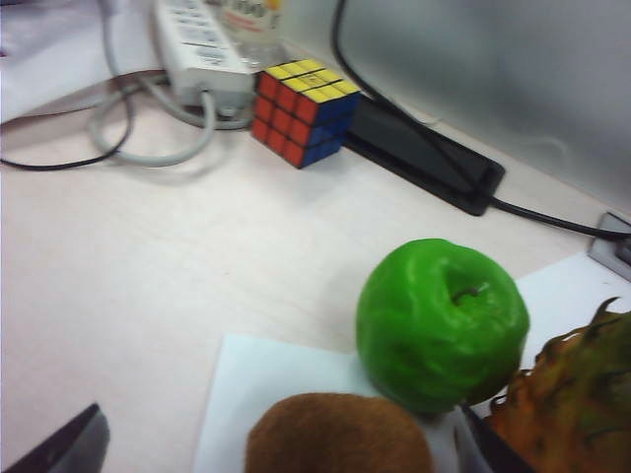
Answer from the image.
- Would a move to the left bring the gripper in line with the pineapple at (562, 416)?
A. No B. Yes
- A
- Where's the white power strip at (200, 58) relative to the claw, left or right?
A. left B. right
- A
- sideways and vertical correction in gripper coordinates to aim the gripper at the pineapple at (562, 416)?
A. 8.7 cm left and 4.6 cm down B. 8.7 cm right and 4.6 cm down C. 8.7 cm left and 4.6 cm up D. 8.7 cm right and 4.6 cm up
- B
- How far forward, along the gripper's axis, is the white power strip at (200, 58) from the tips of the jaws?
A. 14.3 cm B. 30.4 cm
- B
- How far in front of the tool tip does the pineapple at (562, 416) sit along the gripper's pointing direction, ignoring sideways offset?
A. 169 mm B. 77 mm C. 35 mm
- C
